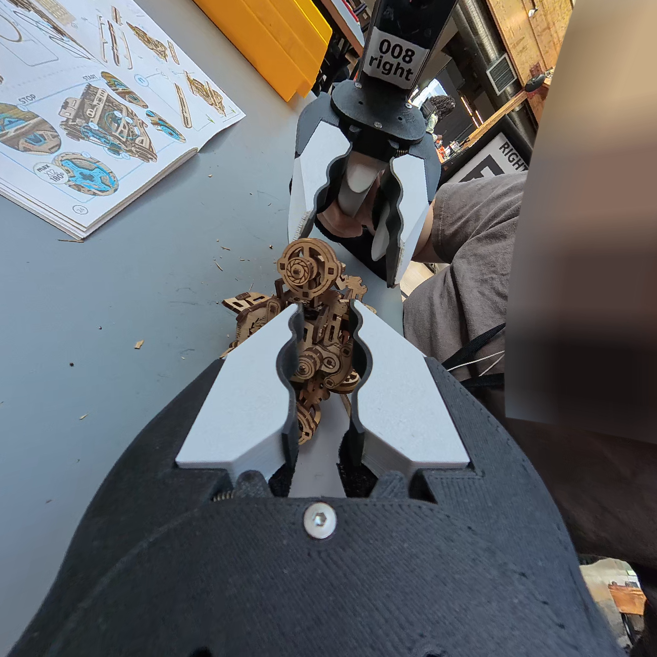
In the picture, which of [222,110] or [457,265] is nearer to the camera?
[222,110]

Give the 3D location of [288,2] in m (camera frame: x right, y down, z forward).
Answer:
(-0.055, -0.453, 0.383)

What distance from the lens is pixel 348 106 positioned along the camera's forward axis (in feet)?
0.62

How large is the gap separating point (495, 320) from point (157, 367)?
0.34m

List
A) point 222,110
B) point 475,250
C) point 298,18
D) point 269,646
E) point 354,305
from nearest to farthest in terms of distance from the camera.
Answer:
1. point 269,646
2. point 354,305
3. point 222,110
4. point 475,250
5. point 298,18

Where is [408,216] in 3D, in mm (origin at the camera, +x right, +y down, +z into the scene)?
(49, -68, 168)

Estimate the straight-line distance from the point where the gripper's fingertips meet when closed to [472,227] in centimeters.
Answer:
34.9

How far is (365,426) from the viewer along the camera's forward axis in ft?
0.23

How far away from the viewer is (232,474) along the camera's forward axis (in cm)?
6.3

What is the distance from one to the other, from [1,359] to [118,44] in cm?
27.8

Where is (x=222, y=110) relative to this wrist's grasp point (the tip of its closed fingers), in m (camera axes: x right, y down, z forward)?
(-0.120, -0.234, 0.162)

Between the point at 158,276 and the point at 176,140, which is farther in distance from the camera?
the point at 176,140

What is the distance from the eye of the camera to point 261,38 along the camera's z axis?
16.42 inches

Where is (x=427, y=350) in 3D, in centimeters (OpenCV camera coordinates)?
(13.6, 3.0, 37.7)

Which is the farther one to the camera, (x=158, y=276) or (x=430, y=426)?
(x=158, y=276)

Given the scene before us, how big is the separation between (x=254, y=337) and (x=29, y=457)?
9.8cm

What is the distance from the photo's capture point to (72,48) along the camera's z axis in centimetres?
18.7

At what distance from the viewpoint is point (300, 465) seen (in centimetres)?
18.6

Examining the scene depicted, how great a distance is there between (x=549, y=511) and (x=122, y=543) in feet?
0.27

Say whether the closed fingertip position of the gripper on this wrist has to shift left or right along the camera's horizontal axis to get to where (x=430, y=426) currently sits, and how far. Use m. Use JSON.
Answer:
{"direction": "right", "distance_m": 0.027}

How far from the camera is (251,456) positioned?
66 millimetres

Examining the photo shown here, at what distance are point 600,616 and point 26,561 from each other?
0.16m

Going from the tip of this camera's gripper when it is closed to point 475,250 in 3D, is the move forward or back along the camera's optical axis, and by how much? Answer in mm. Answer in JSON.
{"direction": "forward", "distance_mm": 214}

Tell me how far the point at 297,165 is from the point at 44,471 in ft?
0.62

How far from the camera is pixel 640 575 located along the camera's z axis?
0.23 metres

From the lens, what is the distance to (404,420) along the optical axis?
0.07 meters

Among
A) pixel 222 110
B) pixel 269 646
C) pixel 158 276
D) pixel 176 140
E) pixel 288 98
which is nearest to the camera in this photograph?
pixel 269 646
